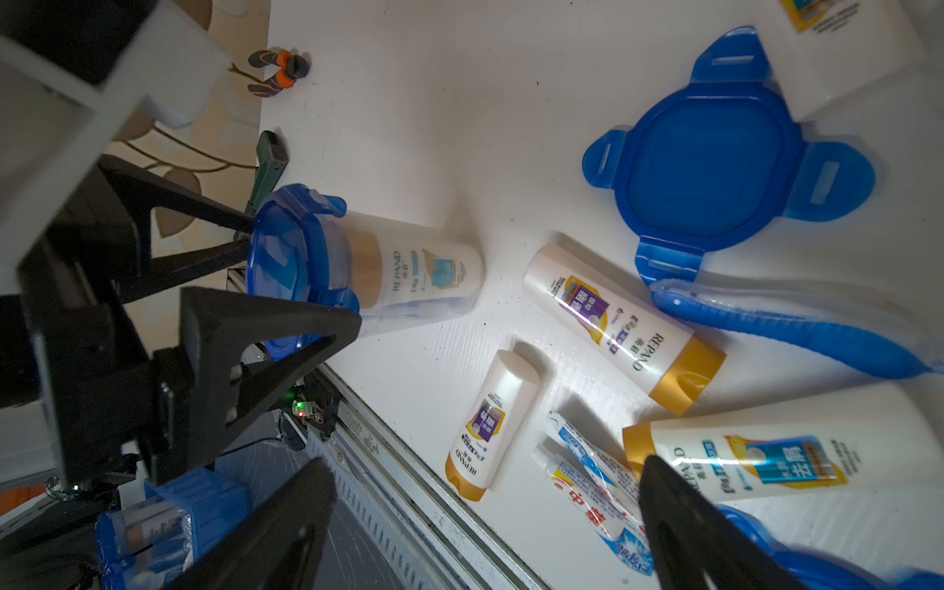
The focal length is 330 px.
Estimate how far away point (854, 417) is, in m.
0.138
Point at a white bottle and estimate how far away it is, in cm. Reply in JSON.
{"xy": [509, 388], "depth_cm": 23.4}
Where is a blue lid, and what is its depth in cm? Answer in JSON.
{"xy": [713, 166], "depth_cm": 17.4}
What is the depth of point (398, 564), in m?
0.345
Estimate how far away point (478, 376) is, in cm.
27.8
